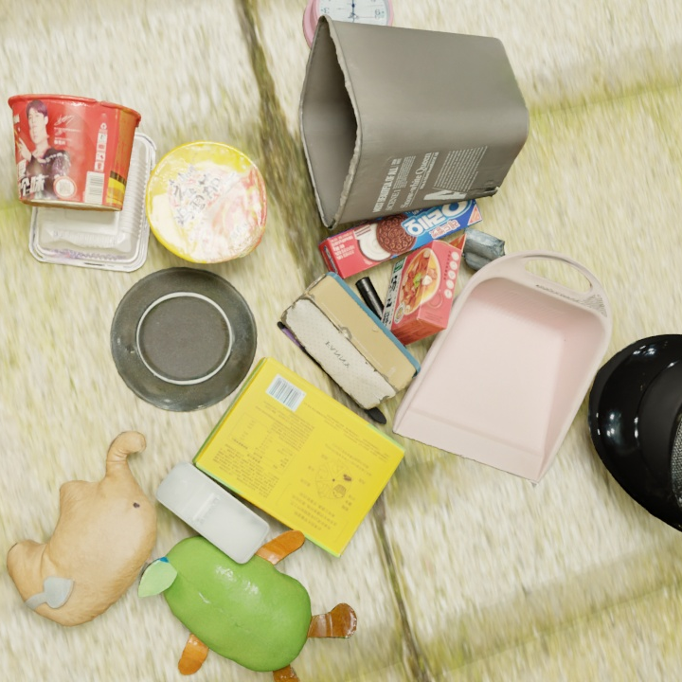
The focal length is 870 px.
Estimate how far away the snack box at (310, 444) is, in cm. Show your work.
Edge pixels: (227, 408), (372, 505)
Actual size: about 21.3 cm
Size in the image = sqrt((372 - 227)^2 + (505 - 408)^2) = 174 px
Distance = focal length * actual size / size in the image = 870 * 21.3 / 174 = 106.5 cm
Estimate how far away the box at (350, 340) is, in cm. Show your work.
Edge pixels: (303, 292), (397, 393)
Actual size: about 16.9 cm
Size in the image = sqrt((397 - 303)^2 + (393 - 292)^2) = 138 px
Distance = focal length * actual size / size in the image = 870 * 16.9 / 138 = 106.5 cm
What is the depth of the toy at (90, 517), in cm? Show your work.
Edge pixels: (144, 438), (17, 592)
Actual size: about 22.9 cm
Size in the image = sqrt((144 - 17)^2 + (592 - 438)^2) = 200 px
Distance = focal length * actual size / size in the image = 870 * 22.9 / 200 = 99.6 cm
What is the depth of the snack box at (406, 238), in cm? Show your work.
Edge pixels: (325, 263), (474, 200)
Actual size: about 20.8 cm
Size in the image = sqrt((474 - 325)^2 + (263 - 200)^2) = 162 px
Distance = focal length * actual size / size in the image = 870 * 20.8 / 162 = 111.7 cm
